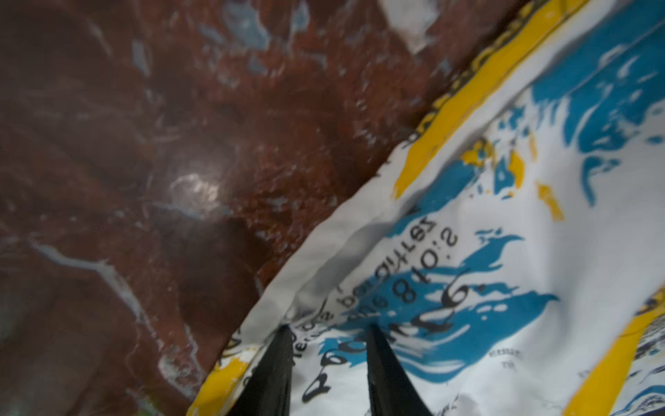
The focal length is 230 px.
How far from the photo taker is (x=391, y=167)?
0.074 meters

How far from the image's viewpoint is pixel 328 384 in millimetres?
98

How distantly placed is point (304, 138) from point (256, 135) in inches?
0.53

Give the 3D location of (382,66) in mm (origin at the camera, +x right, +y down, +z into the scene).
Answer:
(14, -36, 64)

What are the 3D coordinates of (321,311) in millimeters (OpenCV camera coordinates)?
(-4, 36, 87)

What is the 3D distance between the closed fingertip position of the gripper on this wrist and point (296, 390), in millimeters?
25

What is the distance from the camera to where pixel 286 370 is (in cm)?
8.6

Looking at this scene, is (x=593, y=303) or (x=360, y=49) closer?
(x=360, y=49)

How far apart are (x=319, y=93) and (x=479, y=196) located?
0.059 meters

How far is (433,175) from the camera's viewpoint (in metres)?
0.076

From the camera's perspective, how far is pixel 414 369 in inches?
3.68

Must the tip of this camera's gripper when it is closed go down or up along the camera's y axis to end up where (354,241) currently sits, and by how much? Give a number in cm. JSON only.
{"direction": "up", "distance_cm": 4.0}

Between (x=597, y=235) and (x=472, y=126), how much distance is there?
54mm

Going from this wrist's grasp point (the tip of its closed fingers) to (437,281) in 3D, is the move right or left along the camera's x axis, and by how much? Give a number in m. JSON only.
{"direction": "right", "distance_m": 0.038}

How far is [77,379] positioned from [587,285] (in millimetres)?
189

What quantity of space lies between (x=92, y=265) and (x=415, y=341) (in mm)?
113

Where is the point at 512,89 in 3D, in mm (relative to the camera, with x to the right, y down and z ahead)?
(53, -32, 68)

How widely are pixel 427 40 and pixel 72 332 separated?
0.470 feet

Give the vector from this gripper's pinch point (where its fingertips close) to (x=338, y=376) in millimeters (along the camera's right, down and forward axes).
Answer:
(4, 15, 3)

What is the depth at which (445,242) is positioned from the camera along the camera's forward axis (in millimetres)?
79

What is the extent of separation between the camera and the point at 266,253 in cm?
8.1

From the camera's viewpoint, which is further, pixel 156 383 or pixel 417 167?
pixel 156 383

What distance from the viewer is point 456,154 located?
0.244 ft

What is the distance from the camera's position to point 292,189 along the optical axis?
73 millimetres
